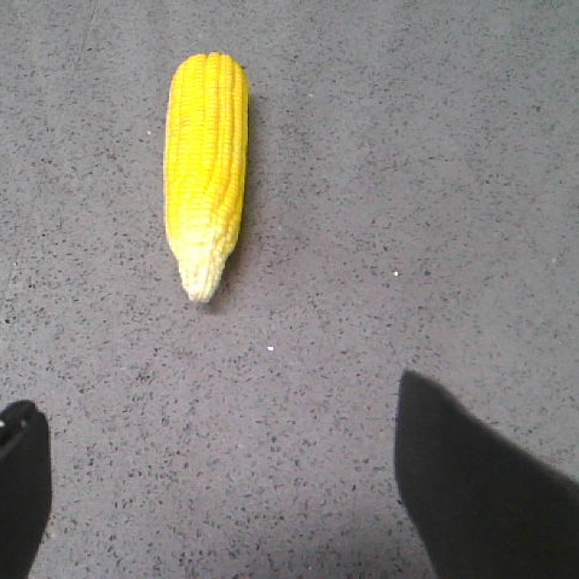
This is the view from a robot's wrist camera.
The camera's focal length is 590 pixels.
Edge to edge, how wide is the corn? No need to be exact. Tell me briefly.
Roughly 46 millimeters.
